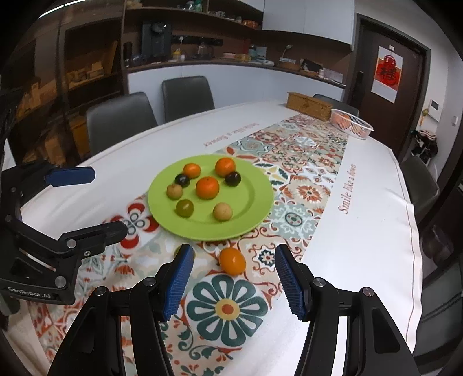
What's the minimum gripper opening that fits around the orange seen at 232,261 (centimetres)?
3

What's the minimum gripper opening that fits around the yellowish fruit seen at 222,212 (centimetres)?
3

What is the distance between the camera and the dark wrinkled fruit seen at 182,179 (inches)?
12

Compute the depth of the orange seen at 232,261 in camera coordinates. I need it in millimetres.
201

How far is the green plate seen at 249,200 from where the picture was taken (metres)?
0.31

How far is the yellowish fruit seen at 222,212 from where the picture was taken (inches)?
10

